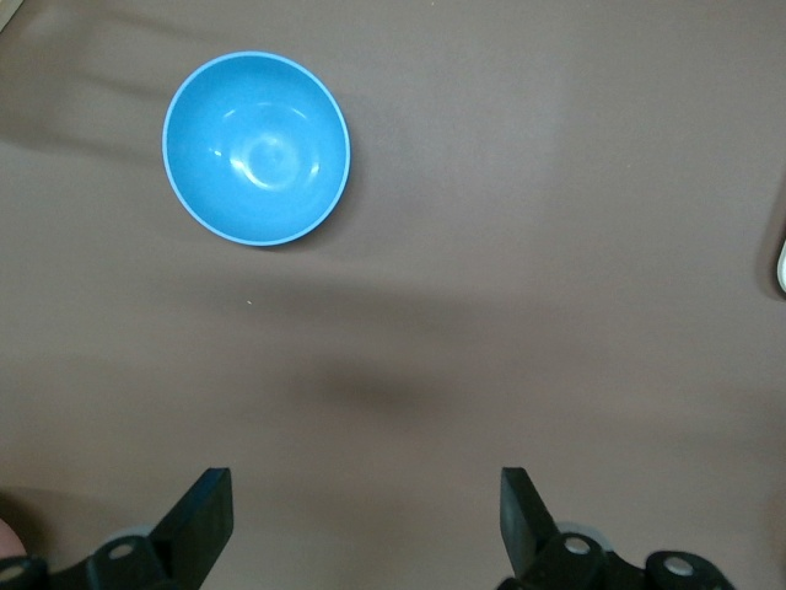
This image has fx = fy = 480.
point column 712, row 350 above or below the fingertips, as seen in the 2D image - above
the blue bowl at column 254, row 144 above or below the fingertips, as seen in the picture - above
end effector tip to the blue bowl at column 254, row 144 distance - 0.30 m
